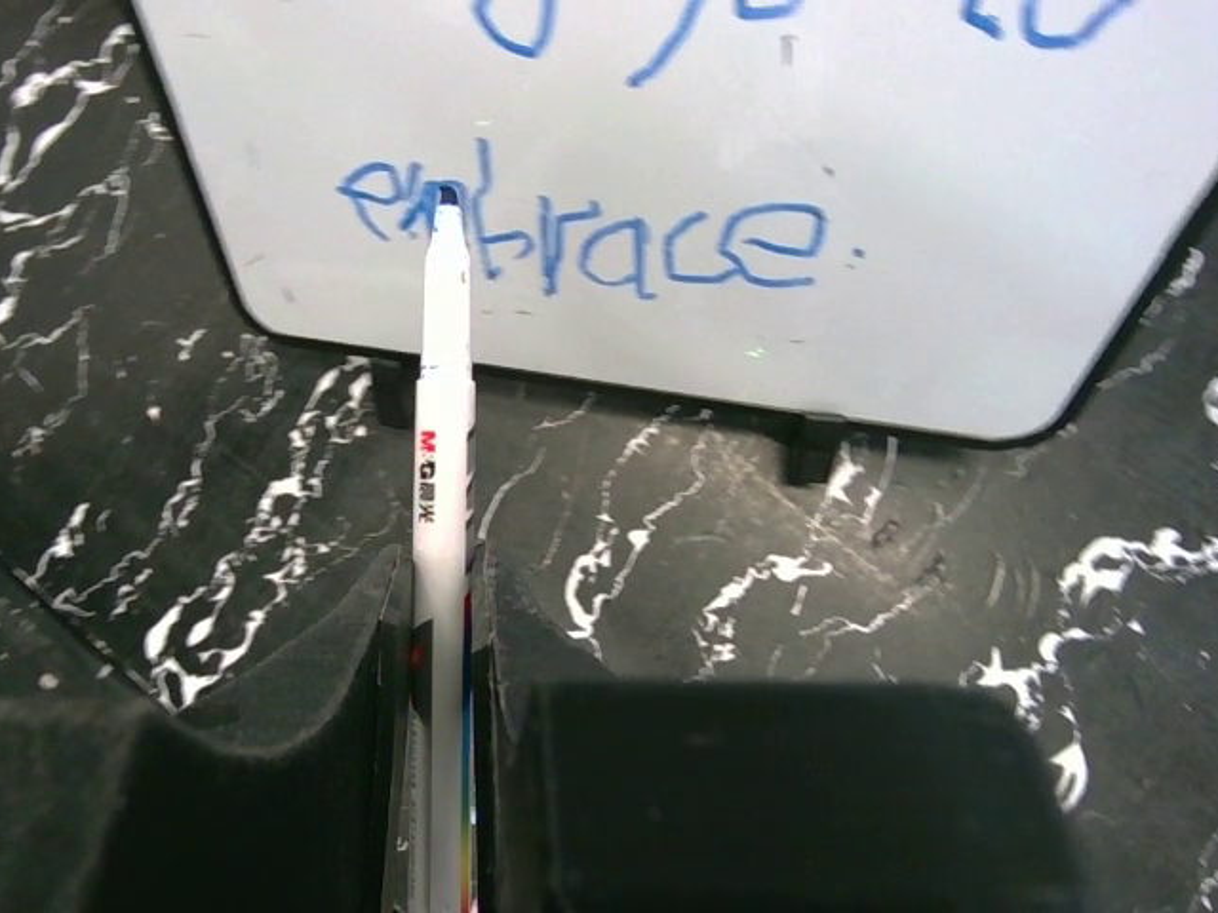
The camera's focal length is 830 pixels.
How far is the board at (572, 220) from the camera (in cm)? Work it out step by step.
Actual size ≈ 28.8 cm
Edge pixels: (214, 220), (1186, 220)
Size in pixels = 1186 - 214 = 972 px
Depth = focal length · actual size / size in pixels = 830 · 28.8 / 972 = 24.6 cm
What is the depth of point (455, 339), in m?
0.14
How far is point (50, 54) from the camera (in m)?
0.40
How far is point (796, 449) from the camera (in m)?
0.31
